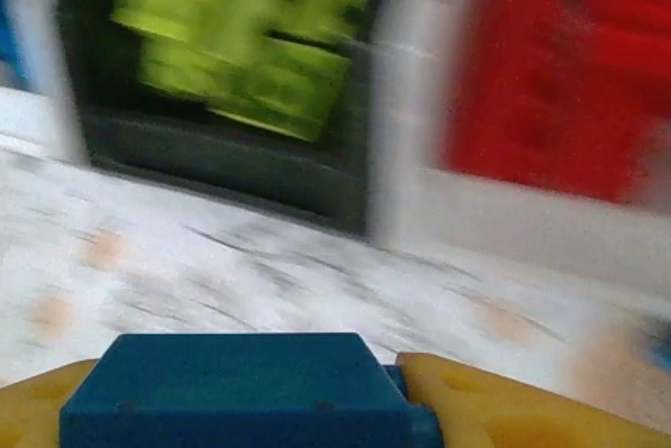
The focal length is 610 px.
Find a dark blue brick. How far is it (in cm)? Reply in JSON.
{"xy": [233, 431], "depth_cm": 6.9}
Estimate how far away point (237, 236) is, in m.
0.235
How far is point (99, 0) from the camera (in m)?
0.216
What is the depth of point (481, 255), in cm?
16.8
